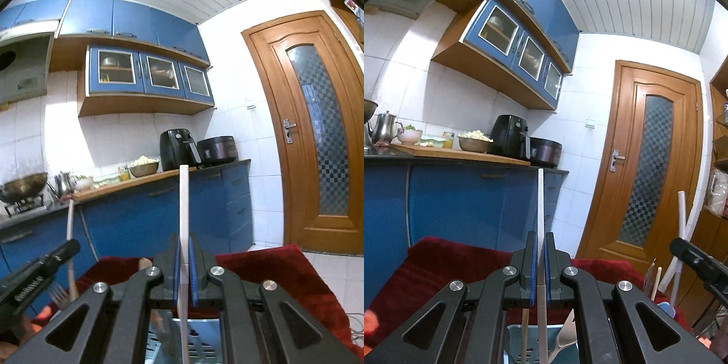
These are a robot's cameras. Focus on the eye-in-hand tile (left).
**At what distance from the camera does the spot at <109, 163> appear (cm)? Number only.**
112.4

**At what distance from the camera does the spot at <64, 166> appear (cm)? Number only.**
91.3

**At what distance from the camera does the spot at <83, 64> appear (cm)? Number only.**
78.9

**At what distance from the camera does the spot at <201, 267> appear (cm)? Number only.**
8.1

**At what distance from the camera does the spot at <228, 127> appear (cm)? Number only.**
142.5

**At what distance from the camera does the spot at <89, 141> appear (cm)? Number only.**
103.5

